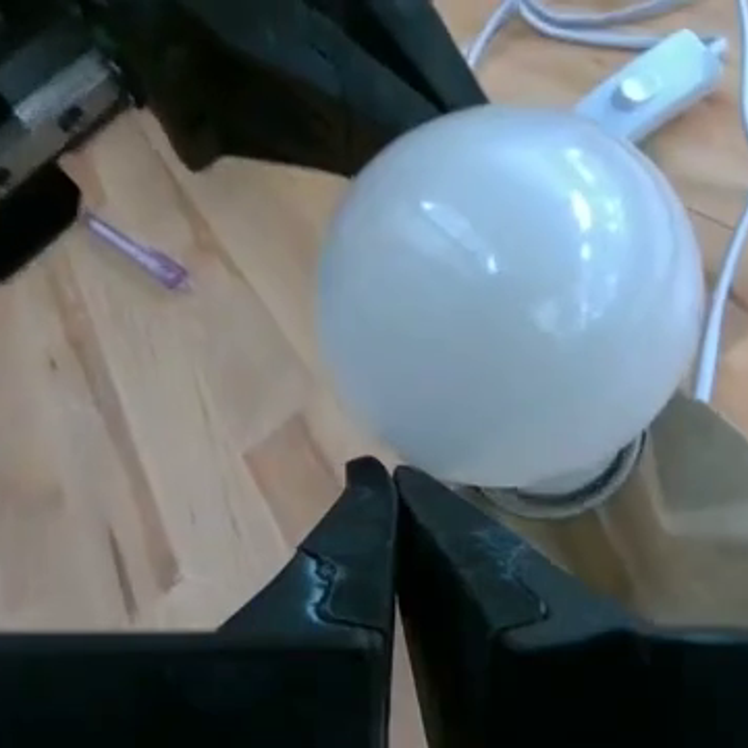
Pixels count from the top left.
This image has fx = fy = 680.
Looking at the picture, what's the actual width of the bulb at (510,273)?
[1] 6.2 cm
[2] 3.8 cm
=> [1]
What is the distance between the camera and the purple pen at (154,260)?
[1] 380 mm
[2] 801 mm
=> [1]
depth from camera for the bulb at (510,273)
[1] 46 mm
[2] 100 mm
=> [2]
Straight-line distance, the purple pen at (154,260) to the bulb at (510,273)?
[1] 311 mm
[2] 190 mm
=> [1]
